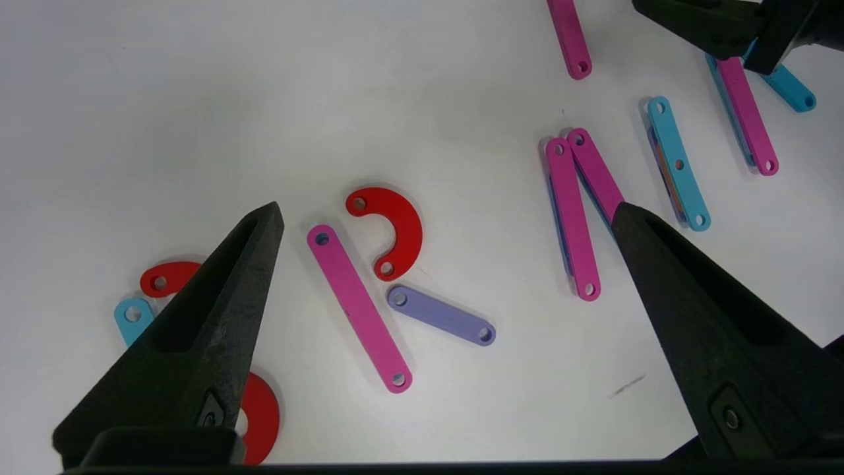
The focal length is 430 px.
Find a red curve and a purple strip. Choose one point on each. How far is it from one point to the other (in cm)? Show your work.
Red curve: pixel (409, 231), depth ≈ 30.7 cm
Purple strip: pixel (440, 315), depth ≈ 31.2 cm
Offset across the image ≈ 6.5 cm
Depth offset = 31.2 − 30.7 = 0.5 cm
Straight-line distance = √(offset across the image² + depth offset²) = √(6.5² + 0.5²) = 6.5 cm
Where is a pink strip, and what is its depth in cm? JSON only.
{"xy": [359, 309], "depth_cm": 29.5}
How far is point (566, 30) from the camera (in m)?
0.337
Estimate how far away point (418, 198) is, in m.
0.315
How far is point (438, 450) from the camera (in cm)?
31.5
